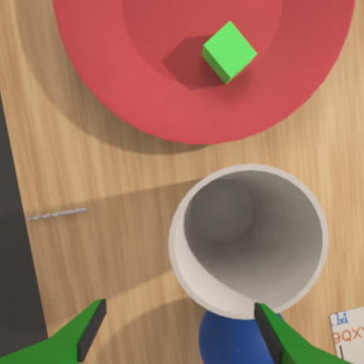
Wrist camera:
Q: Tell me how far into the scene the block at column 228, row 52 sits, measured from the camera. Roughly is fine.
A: 0.19 m
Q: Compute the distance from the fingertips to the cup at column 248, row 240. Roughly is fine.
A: 0.10 m
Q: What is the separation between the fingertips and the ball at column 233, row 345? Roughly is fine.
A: 0.08 m
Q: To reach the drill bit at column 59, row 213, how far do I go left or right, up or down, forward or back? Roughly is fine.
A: left: 0.10 m / up: 0.02 m / forward: 0.10 m
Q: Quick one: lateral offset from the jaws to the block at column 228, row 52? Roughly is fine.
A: right: 0.03 m
